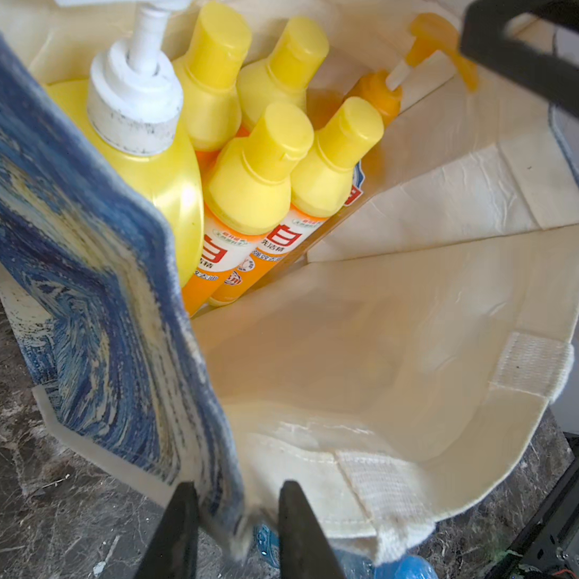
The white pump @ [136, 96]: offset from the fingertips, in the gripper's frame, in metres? 0.035 left, 0.091 up and 0.078 forward
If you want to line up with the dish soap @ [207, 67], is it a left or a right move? left
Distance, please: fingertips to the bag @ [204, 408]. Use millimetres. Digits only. 28
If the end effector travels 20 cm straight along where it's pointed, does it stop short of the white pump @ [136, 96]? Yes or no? No
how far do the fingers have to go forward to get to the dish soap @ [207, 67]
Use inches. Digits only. 5.6
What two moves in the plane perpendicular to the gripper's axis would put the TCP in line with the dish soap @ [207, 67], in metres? 0.014 left and 0.104 up
